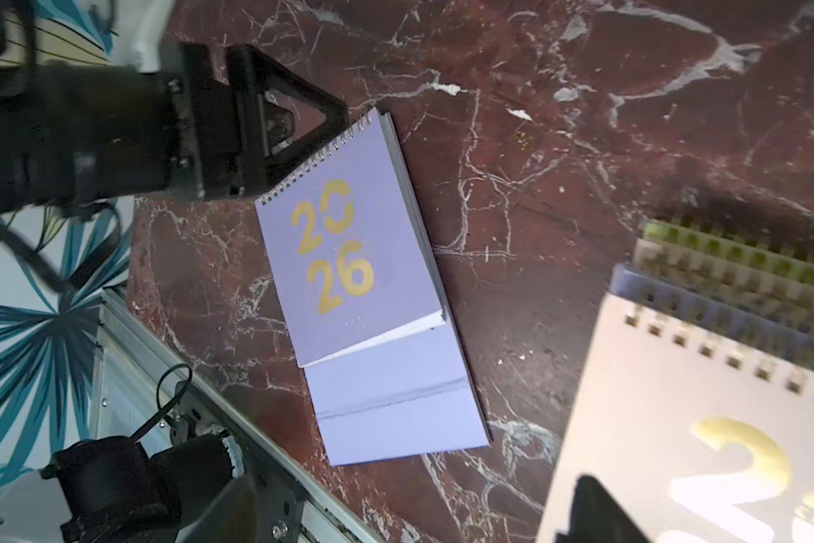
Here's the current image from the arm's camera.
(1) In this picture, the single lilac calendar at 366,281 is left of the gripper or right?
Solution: Left.
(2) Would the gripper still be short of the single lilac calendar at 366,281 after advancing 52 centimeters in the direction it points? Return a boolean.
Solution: False
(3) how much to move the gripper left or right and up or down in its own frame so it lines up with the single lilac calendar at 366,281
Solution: Left: 3.3 centimeters and down: 10.5 centimeters.
